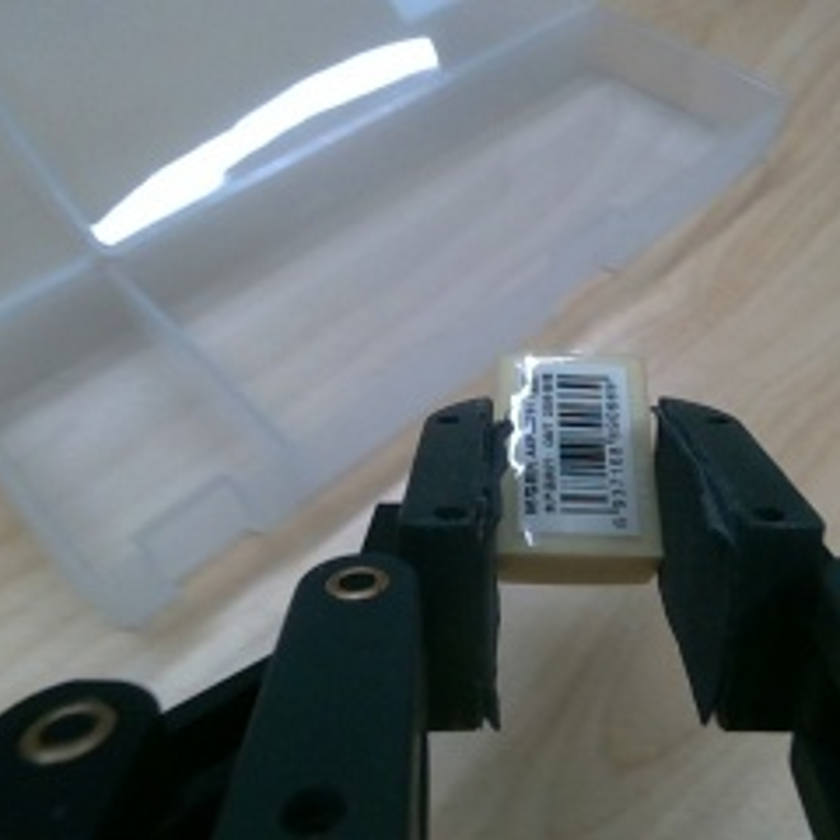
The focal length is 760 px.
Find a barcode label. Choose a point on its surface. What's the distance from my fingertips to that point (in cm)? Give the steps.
Where the fingertips would meet: at (565, 470), depth ≈ 11.4 cm
Barcode label: at (575, 435), depth ≈ 10.7 cm
Forward = object depth - fingertip depth = 10.7 - 11.4 = -0.7 cm
Right of the fingertips ≈ 0.1 cm
Down from the fingertips ≈ -0.5 cm
Straight-line distance = √(forward² + right² + down²) = √((-0.7)² + 0.1² + (-0.5)²) = 0.9 cm
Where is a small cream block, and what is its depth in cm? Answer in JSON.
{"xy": [579, 519], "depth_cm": 9.7}
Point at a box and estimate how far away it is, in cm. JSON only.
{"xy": [204, 218], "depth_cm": 18.6}
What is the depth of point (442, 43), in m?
0.222
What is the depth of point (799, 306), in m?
0.191
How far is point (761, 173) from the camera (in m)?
0.222
